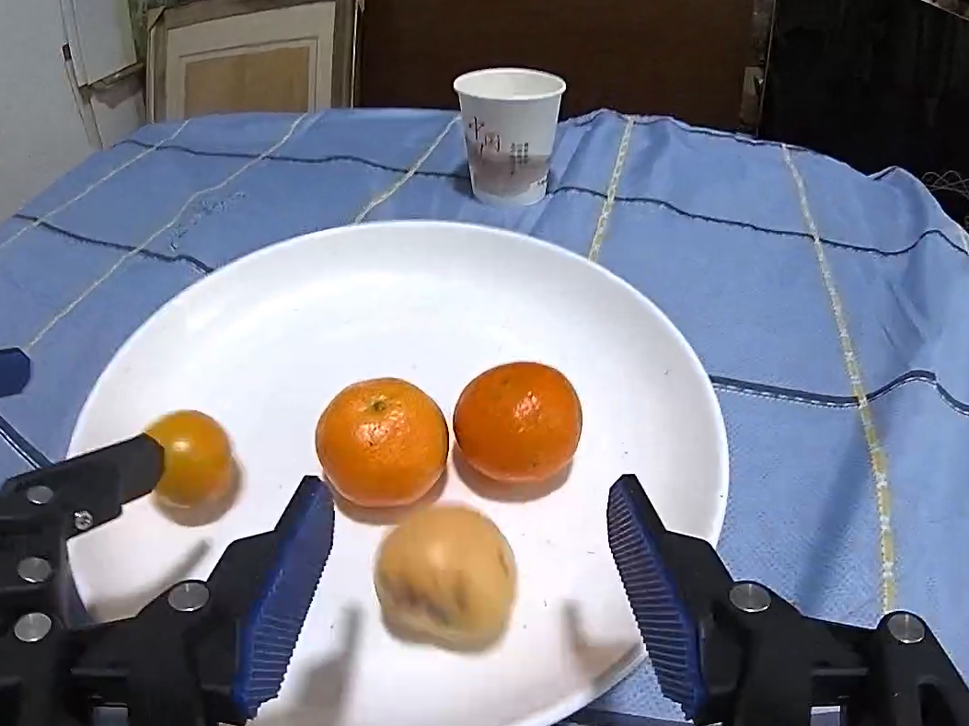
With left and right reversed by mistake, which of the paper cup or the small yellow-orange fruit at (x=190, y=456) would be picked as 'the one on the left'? The paper cup
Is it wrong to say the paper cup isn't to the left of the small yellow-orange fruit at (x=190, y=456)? No
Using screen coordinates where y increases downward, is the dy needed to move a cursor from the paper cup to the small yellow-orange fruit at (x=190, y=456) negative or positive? Positive
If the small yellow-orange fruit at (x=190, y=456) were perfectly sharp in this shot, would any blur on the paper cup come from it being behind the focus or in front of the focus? Behind the focus
